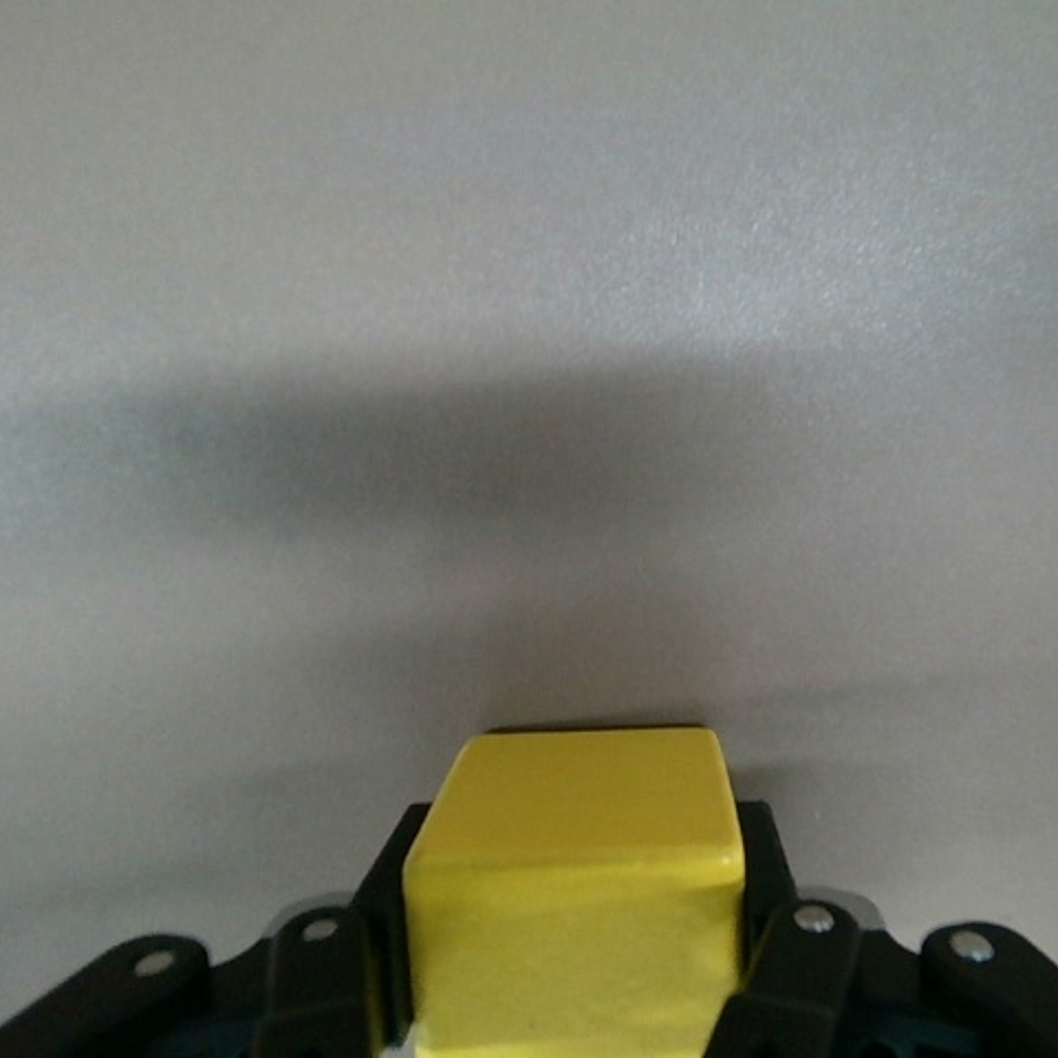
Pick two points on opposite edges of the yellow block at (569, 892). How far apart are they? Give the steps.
Physical size ≈ 4.7 cm
Edge pixels: (404, 892), (741, 892)
Size in the image = 741 − 404 = 337 px
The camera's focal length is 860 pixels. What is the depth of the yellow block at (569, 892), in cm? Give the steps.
Depth = focal length × physical size ÷ size in the image = 860 × 4.7 ÷ 337 = 12.0 cm
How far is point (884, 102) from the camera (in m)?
0.142
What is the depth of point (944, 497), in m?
0.155
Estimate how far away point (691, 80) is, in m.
0.141
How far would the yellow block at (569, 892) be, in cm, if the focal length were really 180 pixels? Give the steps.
Depth = focal length × physical size ÷ size in the image = 180 × 4.7 ÷ 337 = 2.5 cm
